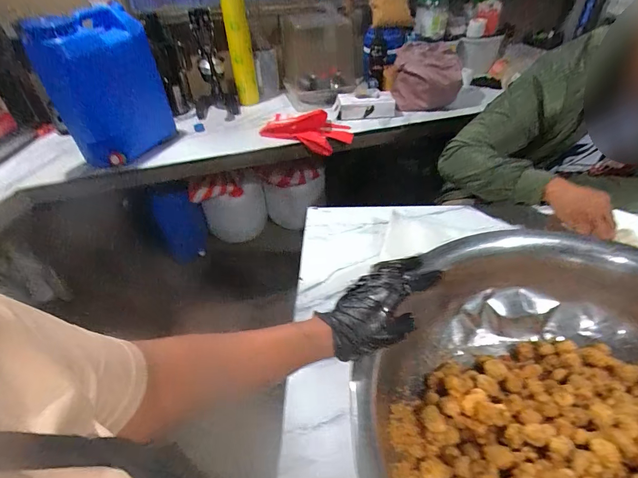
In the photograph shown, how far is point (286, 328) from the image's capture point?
15.56 inches

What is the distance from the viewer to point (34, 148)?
1.29 m

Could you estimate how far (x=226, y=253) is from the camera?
83.63 inches

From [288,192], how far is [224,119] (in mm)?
470

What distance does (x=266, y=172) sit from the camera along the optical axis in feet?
5.79

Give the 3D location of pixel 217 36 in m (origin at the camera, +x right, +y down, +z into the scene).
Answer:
(-0.400, -0.794, 1.390)

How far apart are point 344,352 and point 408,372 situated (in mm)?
181

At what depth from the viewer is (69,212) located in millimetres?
1218

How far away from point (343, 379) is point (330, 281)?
214mm

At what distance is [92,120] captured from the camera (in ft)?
3.69

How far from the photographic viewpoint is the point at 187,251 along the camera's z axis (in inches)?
62.81

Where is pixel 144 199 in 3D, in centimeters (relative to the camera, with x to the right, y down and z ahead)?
(-64.5, -14.7, 130.9)

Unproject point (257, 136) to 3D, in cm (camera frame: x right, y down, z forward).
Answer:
(-23.4, -38.9, 134.7)

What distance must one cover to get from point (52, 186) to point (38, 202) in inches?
2.65

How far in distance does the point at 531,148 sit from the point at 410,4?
4.284 feet

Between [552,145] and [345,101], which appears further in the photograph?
[345,101]

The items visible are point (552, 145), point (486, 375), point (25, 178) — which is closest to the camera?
point (486, 375)

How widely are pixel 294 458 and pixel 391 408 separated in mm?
151

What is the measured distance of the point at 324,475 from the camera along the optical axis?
0.47m

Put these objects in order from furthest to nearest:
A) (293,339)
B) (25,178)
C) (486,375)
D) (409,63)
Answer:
(409,63) > (25,178) > (486,375) > (293,339)

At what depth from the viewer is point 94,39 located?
1.05 meters

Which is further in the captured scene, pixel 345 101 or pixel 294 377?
pixel 345 101

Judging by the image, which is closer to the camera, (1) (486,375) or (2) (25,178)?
(1) (486,375)
